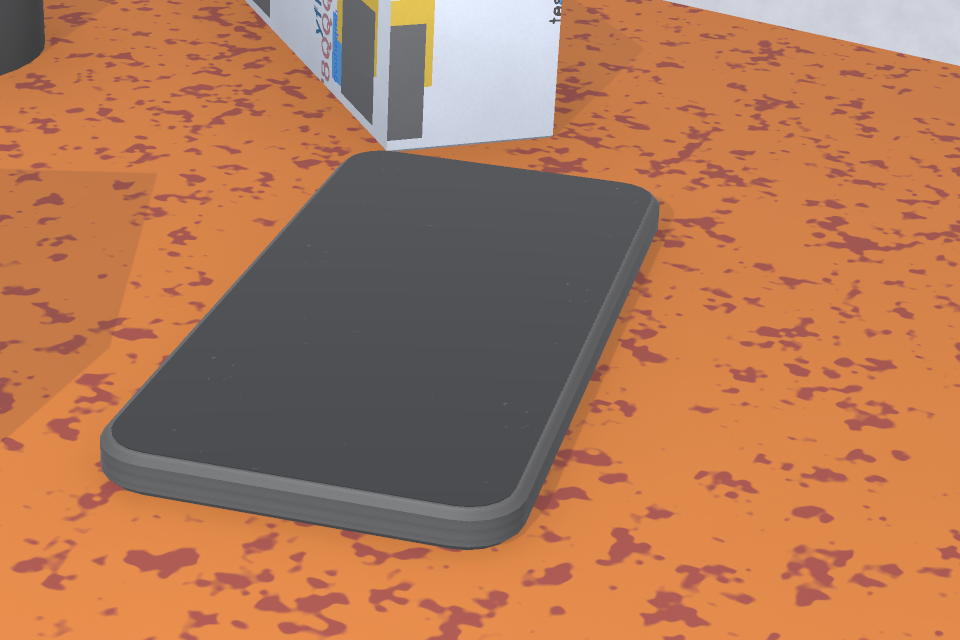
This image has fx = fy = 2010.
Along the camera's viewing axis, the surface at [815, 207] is 47.9 centimetres out.
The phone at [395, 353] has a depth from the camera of 38.0 centimetres.
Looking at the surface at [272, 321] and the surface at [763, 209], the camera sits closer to the surface at [272, 321].
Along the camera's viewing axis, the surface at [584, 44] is 58.6 centimetres out.
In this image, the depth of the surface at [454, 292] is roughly 40.6 centimetres.
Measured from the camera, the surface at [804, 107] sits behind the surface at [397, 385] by 17.7 centimetres.
